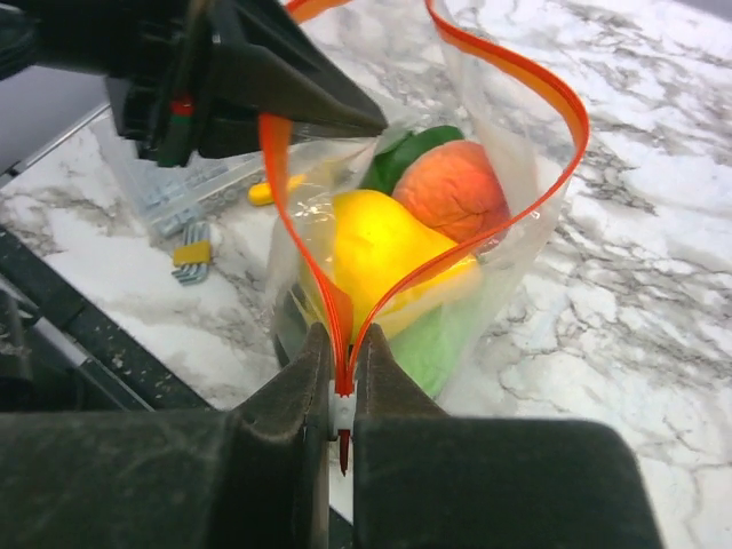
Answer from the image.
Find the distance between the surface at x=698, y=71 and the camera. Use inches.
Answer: 20.0 inches
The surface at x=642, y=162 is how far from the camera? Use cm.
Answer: 45.0 centimeters
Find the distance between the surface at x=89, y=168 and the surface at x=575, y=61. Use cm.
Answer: 55.4 centimeters
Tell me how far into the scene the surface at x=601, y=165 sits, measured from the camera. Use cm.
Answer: 45.0 centimeters
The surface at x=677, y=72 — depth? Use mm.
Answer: 508 millimeters
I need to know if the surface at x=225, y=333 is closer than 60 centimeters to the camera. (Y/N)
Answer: Y
